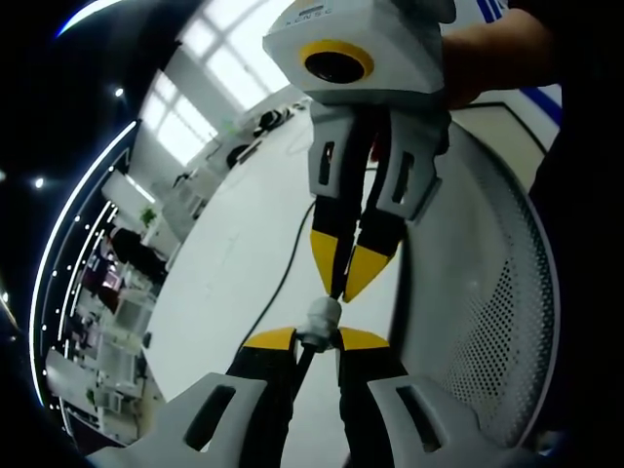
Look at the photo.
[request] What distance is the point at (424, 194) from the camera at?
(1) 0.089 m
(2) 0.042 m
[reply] 1
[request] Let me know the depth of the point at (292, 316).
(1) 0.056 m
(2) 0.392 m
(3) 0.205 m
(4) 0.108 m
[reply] 2
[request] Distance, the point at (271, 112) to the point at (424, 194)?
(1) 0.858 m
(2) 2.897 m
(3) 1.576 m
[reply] 3
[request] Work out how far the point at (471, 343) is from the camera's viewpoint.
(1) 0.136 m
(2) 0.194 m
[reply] 2
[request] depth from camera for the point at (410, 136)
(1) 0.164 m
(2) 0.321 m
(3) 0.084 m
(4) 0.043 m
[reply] 3
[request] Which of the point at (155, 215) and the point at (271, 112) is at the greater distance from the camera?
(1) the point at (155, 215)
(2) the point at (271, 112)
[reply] 1
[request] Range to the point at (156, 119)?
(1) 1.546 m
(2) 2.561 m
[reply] 2
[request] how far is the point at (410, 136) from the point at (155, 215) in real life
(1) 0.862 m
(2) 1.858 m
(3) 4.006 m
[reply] 3
